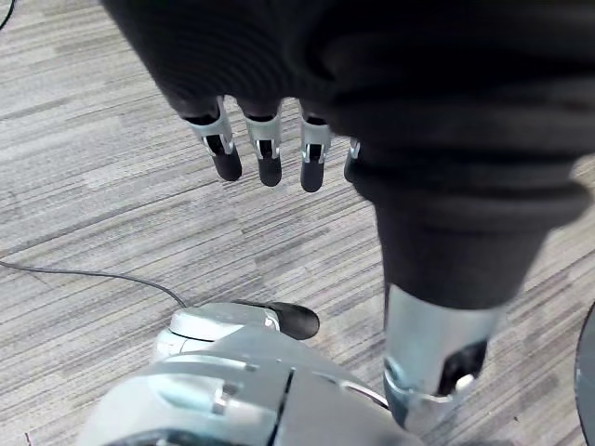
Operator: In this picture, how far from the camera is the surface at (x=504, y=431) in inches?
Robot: 23.1 in or so.
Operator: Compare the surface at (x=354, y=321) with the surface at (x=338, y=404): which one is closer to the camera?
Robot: The surface at (x=338, y=404) is closer.
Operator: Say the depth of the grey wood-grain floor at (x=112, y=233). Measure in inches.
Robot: Close to 22.2 in.
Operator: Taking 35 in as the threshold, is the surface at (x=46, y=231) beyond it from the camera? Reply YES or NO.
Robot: NO
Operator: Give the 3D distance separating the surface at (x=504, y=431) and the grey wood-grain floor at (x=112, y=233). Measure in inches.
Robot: Looks like 35.5 in.
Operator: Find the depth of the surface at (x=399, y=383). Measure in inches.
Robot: It's 3.4 in away.
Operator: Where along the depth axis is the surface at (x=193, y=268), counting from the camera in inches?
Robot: Looks like 22.5 in.
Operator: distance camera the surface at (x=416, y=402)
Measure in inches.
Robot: It's 3.3 in away.
